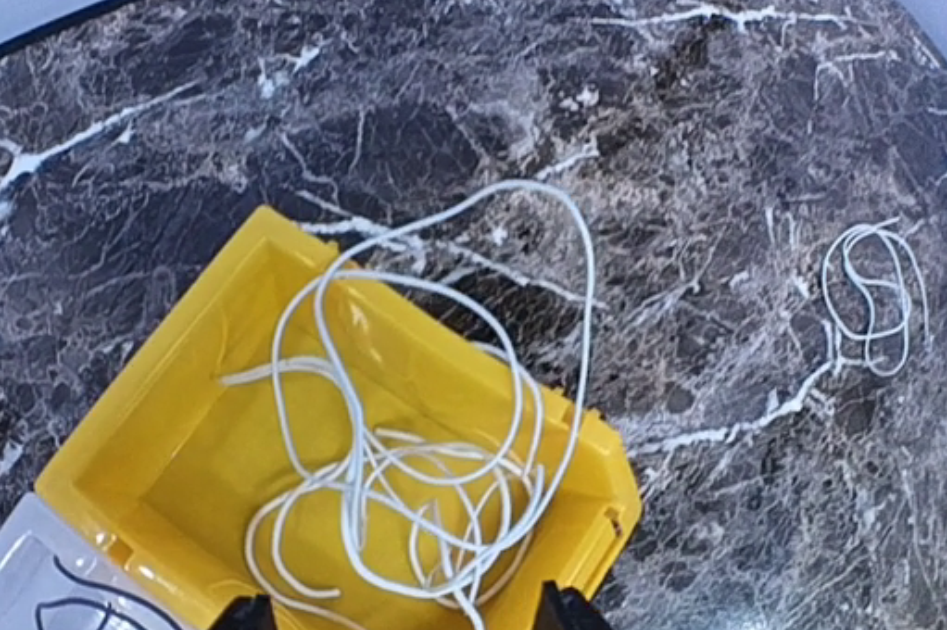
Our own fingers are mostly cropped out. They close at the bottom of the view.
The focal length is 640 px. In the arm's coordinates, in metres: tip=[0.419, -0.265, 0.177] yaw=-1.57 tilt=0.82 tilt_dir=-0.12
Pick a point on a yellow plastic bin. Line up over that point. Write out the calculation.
Yellow plastic bin: pixel (191, 504)
Spot straight below the gripper: (360, 578)
Error right in the image ≈ -0.067 m
Error up in the image ≈ 0.026 m
Image right, in the arm's axes = (cos(yaw), sin(yaw)) = (cos(-1.57), sin(-1.57)) = (0.001, -1.000)
Image up, in the arm's axes = (-sin(yaw), cos(yaw)) = (1.000, 0.001)
Move = error right × image right + error up × image up = -0.067 × (0.001, -1.000) + 0.026 × (1.000, 0.001) = (0.026, 0.067) m
Goal = tip + move = (0.419, -0.265) + (0.026, 0.067) = (0.445, -0.198) m
Length of the move = √(0.026² + 0.067²) = 0.072 m
Lined up before moving (within 0.02 m)? 0.072 ≥ 0.02, so no
